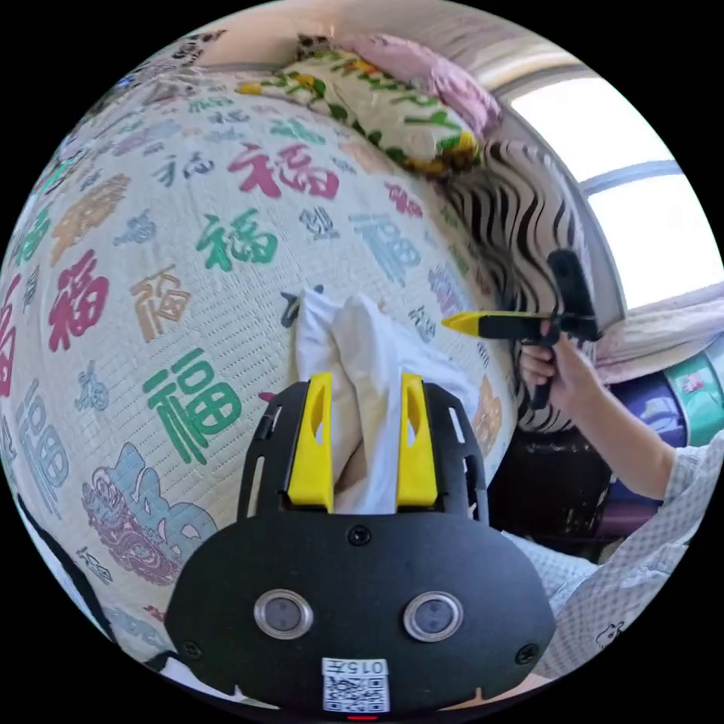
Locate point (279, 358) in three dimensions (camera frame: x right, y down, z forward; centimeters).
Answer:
(-10.3, -1.4, 23.9)

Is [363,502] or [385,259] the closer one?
[363,502]

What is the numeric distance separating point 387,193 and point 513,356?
67.2 cm

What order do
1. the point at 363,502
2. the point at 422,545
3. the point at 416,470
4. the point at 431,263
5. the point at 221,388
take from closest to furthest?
the point at 422,545, the point at 416,470, the point at 363,502, the point at 221,388, the point at 431,263

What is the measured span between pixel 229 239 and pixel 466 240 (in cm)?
78.4

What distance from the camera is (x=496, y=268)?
2.327ft

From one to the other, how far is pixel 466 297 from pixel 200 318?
23.64 inches

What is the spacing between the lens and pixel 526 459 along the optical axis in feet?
2.088

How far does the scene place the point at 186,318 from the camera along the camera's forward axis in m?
0.184

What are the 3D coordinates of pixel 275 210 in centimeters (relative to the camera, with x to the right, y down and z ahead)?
(-14.3, -25.0, 25.9)

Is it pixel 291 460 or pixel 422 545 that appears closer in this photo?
pixel 422 545

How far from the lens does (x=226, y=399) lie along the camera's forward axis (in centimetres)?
20.2

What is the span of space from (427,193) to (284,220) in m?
0.608

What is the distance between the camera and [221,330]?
0.206 m

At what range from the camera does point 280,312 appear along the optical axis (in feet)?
0.808

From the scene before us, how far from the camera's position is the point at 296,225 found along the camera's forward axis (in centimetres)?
27.6

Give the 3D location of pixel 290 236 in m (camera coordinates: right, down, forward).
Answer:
(-0.113, -0.199, 0.268)

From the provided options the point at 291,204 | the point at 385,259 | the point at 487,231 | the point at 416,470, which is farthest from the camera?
the point at 487,231

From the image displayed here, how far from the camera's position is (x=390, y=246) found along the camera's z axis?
38.6 centimetres

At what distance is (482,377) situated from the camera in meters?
0.501

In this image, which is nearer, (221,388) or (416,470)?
(416,470)

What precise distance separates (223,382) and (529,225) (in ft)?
2.730

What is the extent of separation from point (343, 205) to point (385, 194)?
18.0 cm
